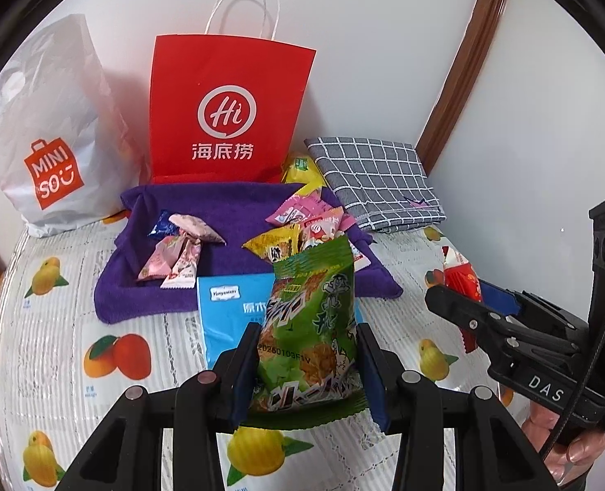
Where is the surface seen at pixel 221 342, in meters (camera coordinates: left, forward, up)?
(0.065, 0.181, -0.075)

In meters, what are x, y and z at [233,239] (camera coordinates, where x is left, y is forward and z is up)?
(0.096, 0.343, 0.009)

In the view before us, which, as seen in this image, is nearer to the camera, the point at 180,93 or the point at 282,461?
the point at 282,461

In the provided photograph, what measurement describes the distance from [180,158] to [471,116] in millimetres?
710

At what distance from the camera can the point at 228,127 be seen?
328 millimetres

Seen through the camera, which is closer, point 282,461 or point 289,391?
point 289,391

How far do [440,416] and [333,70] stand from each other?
55.4cm

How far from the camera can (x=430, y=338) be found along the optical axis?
302 millimetres

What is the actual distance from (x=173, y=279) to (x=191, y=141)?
21.0 centimetres

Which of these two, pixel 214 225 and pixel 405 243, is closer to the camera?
pixel 214 225

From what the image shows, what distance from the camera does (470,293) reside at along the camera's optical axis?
128mm

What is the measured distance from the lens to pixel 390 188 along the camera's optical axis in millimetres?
531

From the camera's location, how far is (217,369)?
7.8 cm

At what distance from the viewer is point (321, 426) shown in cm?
19.4

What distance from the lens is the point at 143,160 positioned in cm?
34.6

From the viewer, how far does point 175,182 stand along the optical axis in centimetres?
35.6

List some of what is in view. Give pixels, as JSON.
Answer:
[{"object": "fruit-print tablecloth", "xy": [58, 349]}]

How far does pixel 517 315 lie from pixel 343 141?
0.475 m
